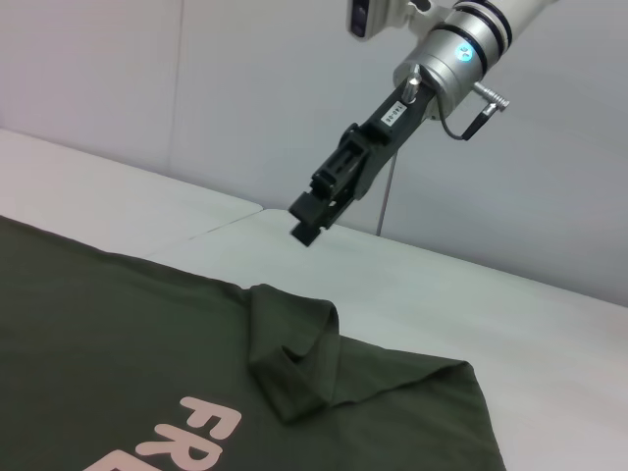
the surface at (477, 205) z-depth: 0.80 meters
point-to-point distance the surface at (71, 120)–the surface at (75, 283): 0.54 meters
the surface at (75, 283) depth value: 0.56 meters
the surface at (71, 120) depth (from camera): 1.01 meters
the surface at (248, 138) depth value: 0.90 meters
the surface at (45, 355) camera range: 0.44 meters
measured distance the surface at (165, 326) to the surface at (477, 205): 0.47 meters
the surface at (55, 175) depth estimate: 0.87 meters
